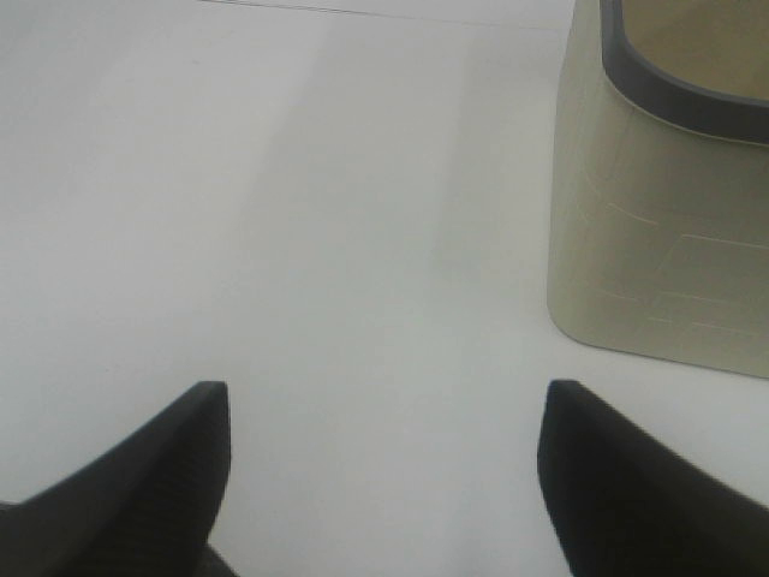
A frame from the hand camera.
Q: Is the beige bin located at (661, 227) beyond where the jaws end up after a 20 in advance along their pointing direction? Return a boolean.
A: False
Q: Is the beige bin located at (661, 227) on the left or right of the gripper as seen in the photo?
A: The beige bin located at (661, 227)? right.
